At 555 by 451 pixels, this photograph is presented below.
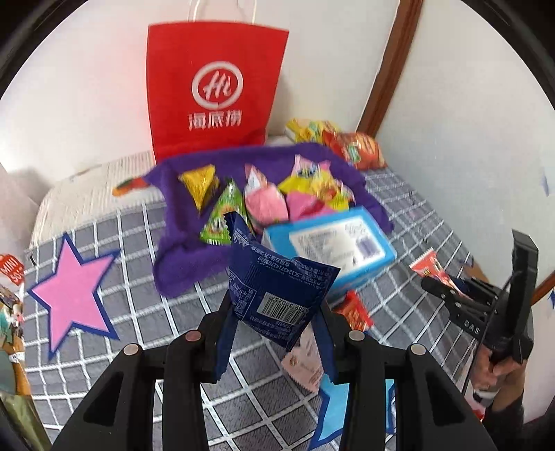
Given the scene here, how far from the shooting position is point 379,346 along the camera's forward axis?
0.065 m

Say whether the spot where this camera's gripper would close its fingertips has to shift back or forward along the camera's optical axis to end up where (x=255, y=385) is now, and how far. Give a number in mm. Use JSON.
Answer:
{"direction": "forward", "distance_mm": 43}

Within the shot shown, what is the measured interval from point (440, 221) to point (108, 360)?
693 mm

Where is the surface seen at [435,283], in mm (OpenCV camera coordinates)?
(193, 51, 196)

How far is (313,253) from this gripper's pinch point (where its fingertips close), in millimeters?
98

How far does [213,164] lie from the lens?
0.340 m

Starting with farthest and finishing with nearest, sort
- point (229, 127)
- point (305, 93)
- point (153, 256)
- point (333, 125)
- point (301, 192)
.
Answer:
point (333, 125) > point (305, 93) > point (229, 127) > point (301, 192) > point (153, 256)

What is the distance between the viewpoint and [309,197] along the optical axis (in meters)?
0.301

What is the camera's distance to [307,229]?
0.234 metres

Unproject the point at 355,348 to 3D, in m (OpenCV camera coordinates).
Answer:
(0.030, 0.039, 0.067)

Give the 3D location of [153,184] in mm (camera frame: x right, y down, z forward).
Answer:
(-195, -91, 298)

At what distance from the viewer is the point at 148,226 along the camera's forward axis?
0.855 ft

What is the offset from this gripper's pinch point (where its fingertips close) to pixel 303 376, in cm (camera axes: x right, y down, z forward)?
(3.0, 9.8, 4.6)

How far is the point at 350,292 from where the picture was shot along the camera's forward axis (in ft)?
0.802

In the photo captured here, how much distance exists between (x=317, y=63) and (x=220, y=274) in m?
0.557

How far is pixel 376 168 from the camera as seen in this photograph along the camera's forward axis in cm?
49.8

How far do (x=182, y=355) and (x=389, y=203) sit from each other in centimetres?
46.5

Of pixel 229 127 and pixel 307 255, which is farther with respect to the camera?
pixel 229 127

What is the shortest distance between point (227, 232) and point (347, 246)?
14.4cm

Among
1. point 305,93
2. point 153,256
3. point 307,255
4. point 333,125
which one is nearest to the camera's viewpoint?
point 307,255

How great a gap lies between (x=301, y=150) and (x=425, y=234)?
1.060ft

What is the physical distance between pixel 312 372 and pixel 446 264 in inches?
14.29

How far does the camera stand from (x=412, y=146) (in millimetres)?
555

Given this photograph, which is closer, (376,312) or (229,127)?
(376,312)

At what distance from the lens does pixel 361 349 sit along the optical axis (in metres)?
0.065

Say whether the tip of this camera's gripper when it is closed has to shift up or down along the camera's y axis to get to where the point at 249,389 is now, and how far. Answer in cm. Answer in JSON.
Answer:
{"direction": "down", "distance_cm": 10.9}
